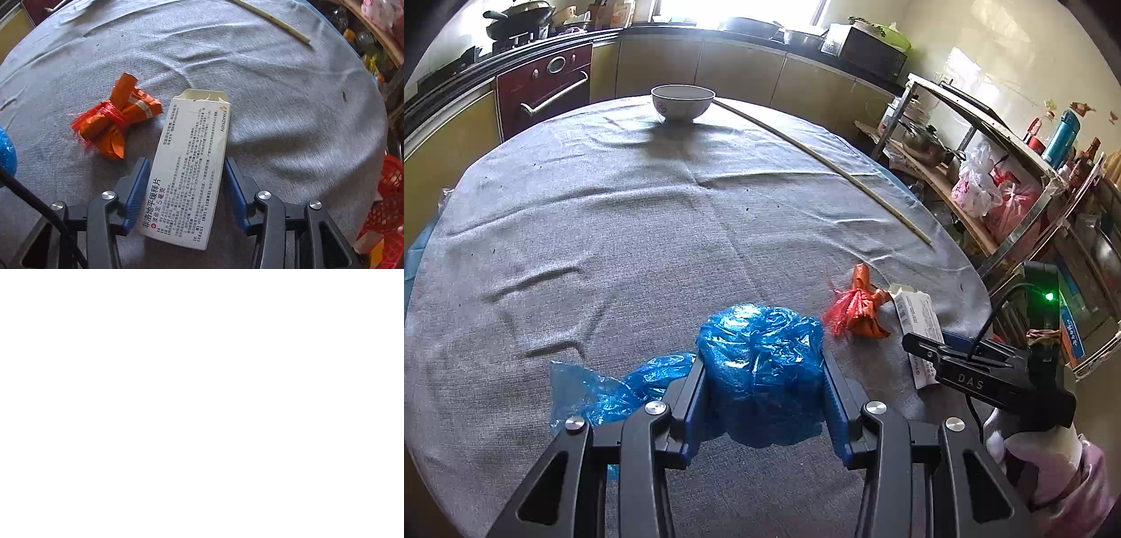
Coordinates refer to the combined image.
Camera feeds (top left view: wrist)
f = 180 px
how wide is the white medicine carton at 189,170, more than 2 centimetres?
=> yes
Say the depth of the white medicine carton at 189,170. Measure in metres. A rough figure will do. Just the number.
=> 0.11
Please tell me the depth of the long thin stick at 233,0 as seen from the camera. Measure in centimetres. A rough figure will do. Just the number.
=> 26
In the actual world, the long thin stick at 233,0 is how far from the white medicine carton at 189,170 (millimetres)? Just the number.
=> 284
